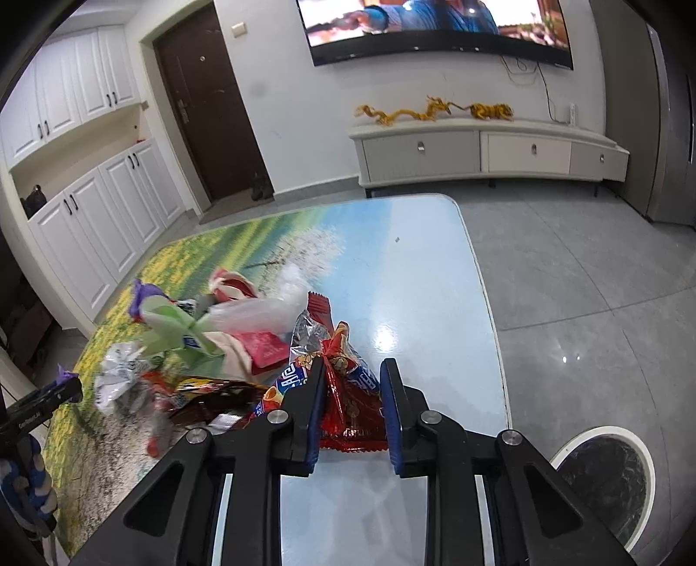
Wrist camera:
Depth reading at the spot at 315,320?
158 millimeters
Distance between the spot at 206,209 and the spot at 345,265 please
2548 millimeters
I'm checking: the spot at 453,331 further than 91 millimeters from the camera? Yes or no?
Yes
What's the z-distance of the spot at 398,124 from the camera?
1125 millimeters
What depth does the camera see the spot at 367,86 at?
1124 millimeters
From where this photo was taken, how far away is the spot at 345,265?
262 millimeters
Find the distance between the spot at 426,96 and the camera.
1128 millimeters
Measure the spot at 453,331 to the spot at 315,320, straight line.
97 millimeters
